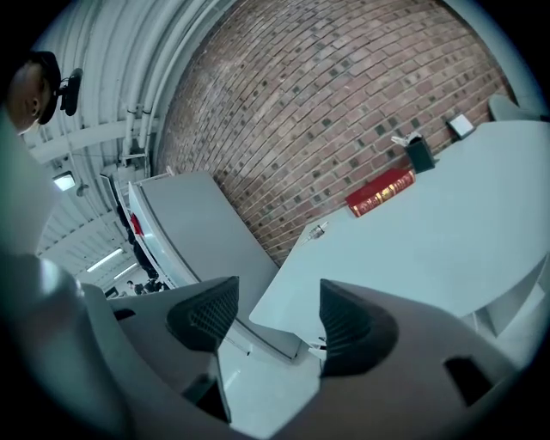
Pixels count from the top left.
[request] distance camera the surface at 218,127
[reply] That's 77.0cm.
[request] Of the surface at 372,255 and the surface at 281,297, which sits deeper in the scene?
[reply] That's the surface at 281,297.
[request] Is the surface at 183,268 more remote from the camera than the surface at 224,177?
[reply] no
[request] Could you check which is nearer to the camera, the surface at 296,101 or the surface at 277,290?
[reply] Going with the surface at 277,290.
